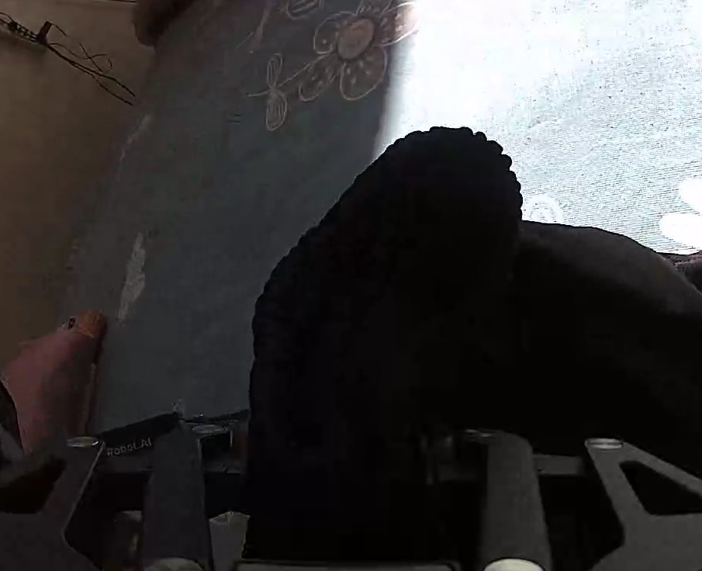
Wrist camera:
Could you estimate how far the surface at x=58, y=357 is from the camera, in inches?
The camera is 31 inches from the surface at x=58, y=357.
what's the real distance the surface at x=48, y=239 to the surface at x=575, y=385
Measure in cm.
I'd say 166 centimeters.
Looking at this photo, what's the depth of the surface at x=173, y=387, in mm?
It's 634 millimeters away.
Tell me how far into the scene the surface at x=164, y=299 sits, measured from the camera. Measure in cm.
That's 72 centimeters.
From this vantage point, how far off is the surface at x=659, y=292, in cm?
About 16 centimeters.
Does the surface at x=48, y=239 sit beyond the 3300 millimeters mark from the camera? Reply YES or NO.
NO
